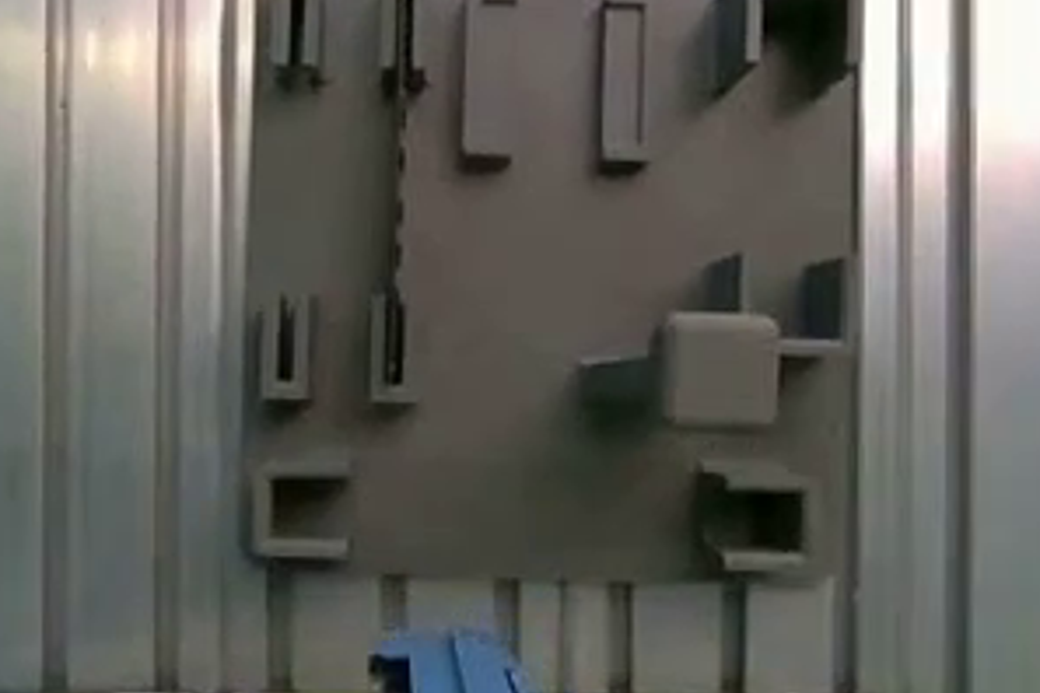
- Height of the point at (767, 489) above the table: 5 centimeters
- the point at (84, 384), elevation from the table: 0 centimeters
